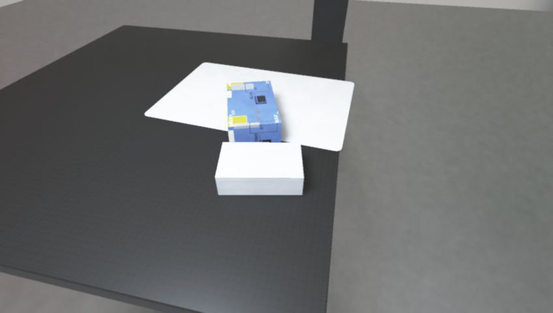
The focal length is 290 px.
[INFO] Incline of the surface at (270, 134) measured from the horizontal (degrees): 90
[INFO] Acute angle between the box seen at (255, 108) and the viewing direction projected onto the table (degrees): 8
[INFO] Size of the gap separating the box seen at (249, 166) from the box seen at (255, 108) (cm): 3.0
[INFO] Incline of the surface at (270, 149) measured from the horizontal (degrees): 0
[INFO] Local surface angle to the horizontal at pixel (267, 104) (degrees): 0
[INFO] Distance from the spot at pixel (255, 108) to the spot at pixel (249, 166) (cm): 15.9
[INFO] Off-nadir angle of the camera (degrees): 49
